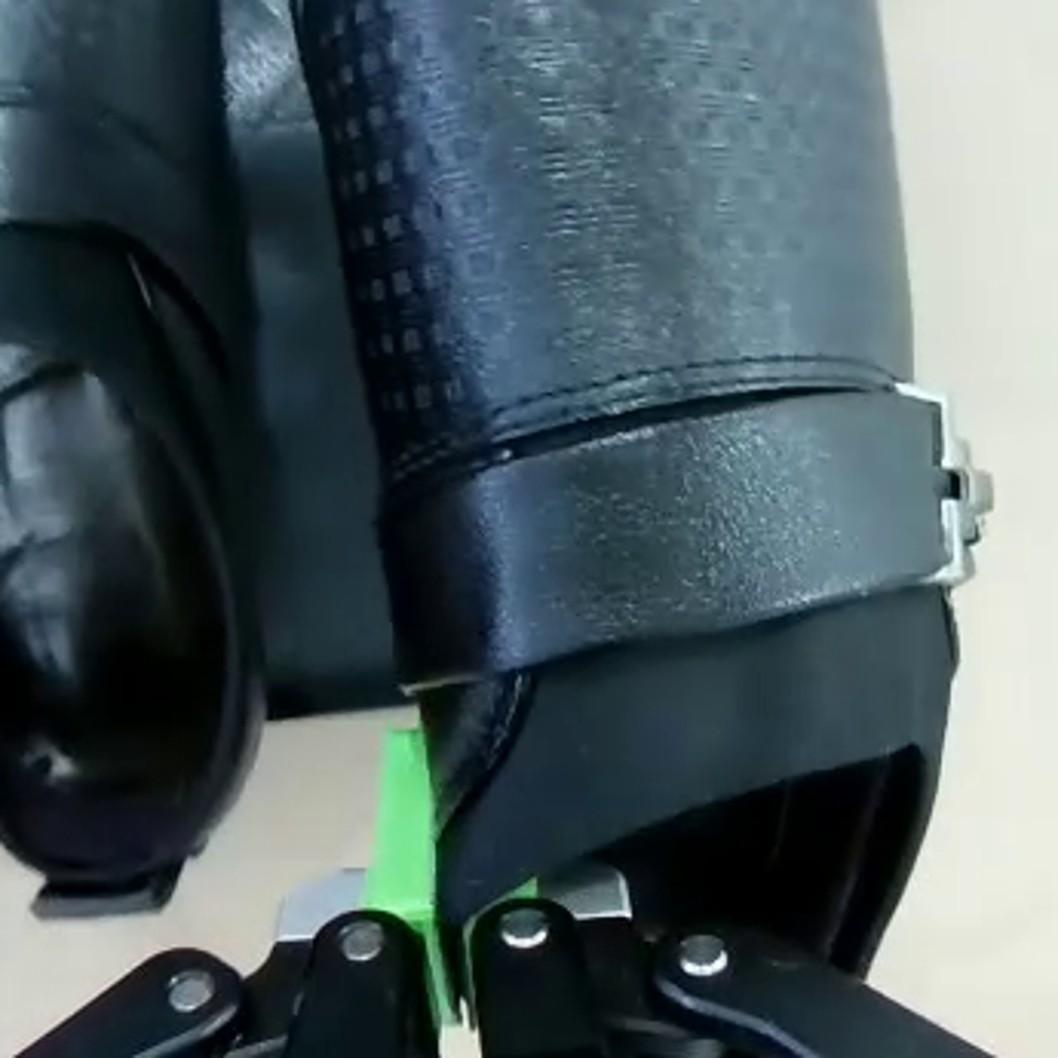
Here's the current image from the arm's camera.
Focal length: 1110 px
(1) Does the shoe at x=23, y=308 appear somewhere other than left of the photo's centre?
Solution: no
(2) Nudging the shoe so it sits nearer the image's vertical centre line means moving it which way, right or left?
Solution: right
